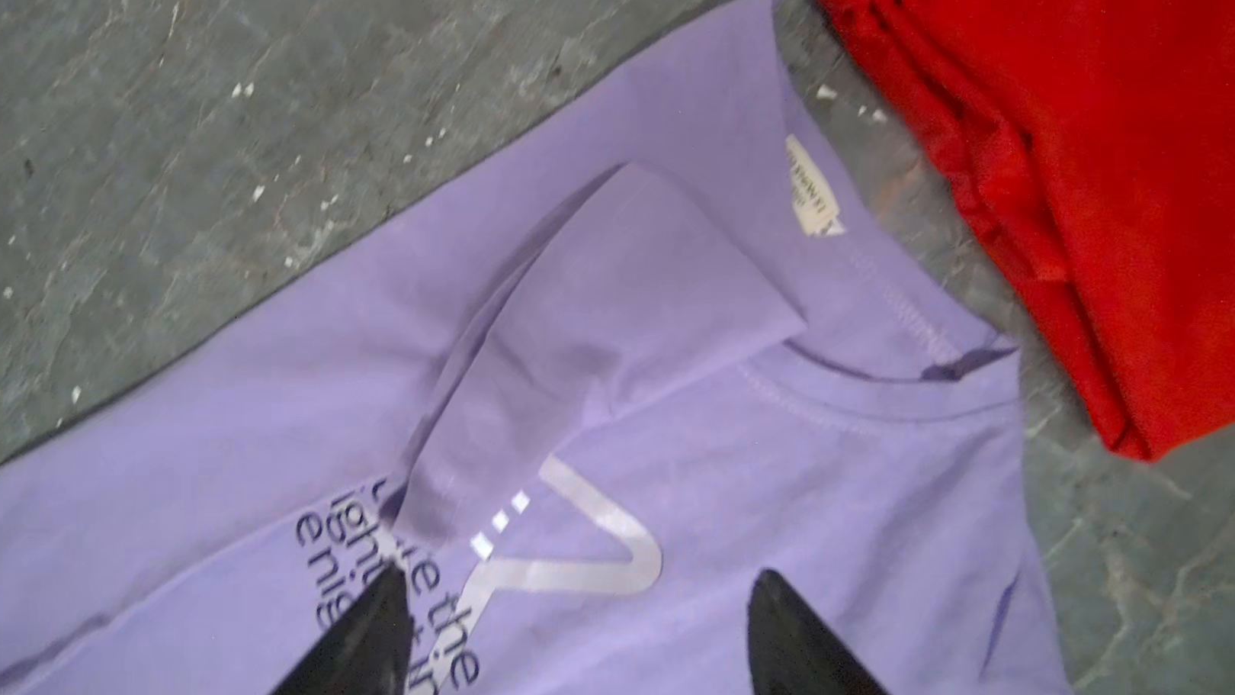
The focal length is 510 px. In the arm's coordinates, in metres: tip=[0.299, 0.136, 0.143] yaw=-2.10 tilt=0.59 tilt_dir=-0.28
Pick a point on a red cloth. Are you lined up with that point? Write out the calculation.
Red cloth: pixel (1088, 4)
Where the gripper would land: (625, 453)
Offset right in the picture: about 0.178 m
Offset up in the picture: about 0.163 m
Picture right, in the arm's axes = (cos(yaw), sin(yaw)) = (cos(-2.10), sin(-2.10)) = (-0.505, -0.863)
Picture up, in the arm's axes = (-sin(yaw), cos(yaw)) = (0.863, -0.505)
Move = offset right * picture right + offset up * picture up = 0.178 * (-0.505, -0.863) + 0.163 * (0.863, -0.505) = (0.051, -0.236) m
Goal = tip + move = (0.299, 0.136) + (0.051, -0.236) = (0.350, -0.100) m
Length of the move = sqrt(0.051^2 + (-0.236)^2) = 0.241 m
Lined up (within 0.02 m)? 0.241 >= 0.02, so no
